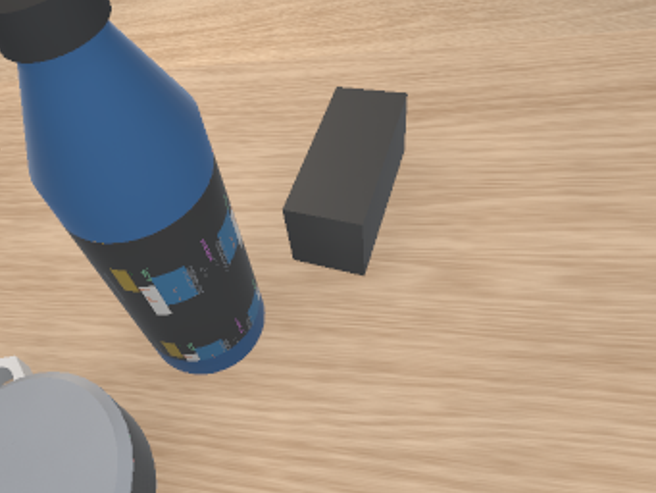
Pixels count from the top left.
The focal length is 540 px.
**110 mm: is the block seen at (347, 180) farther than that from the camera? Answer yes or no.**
Yes.

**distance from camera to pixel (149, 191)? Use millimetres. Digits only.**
142

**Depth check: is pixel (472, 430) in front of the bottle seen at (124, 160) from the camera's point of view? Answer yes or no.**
No.

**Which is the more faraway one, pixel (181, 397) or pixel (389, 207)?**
pixel (389, 207)

